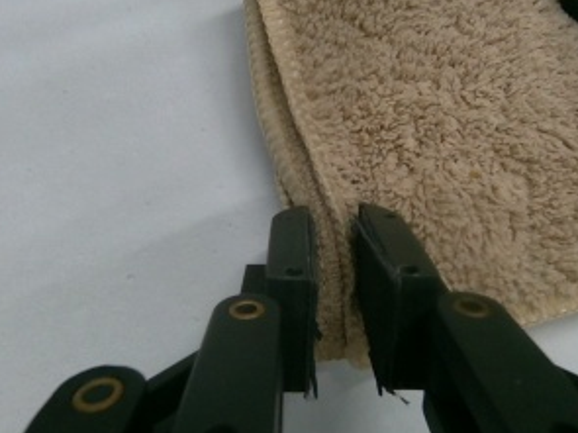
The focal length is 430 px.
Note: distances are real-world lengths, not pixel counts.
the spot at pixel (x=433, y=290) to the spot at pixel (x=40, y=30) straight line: 13.1 cm.
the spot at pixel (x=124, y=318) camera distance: 9.9 cm.
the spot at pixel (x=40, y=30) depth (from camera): 12.4 cm.
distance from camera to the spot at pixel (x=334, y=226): 9.4 cm.
